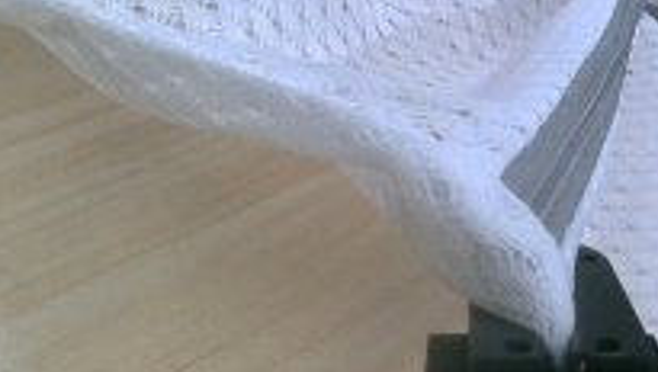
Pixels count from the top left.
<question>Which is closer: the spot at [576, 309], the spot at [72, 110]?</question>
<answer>spot at [576, 309]</answer>
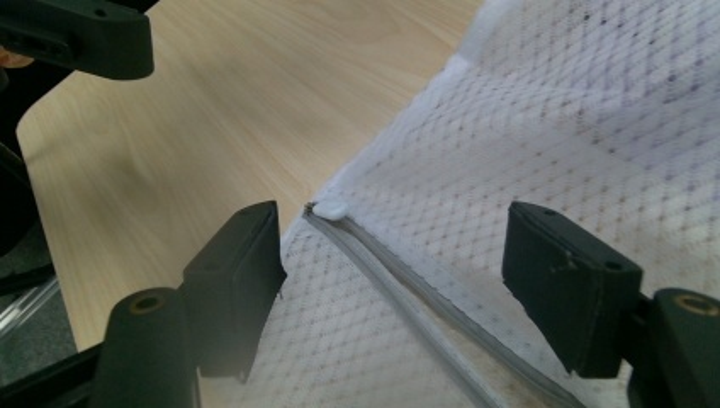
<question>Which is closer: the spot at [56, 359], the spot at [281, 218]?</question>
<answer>spot at [281, 218]</answer>
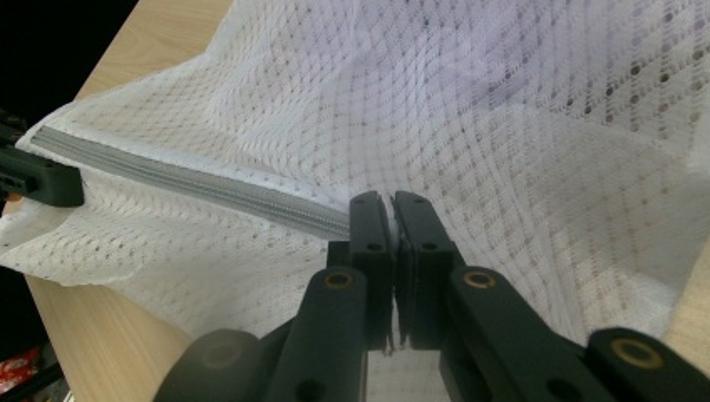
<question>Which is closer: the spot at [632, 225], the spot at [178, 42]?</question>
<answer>spot at [632, 225]</answer>
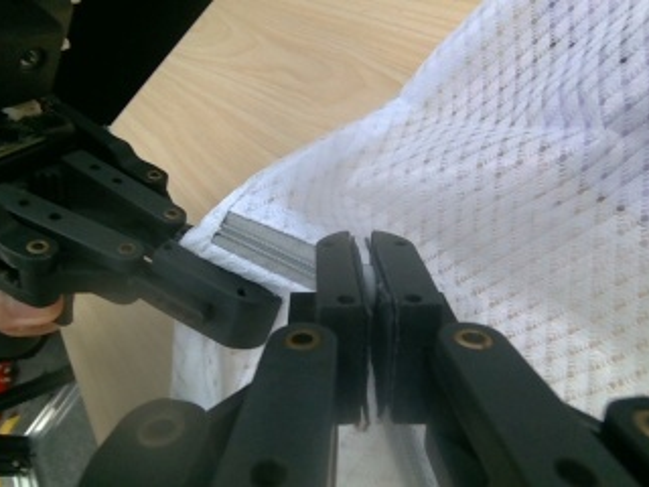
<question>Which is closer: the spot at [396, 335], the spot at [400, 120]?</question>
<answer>spot at [396, 335]</answer>
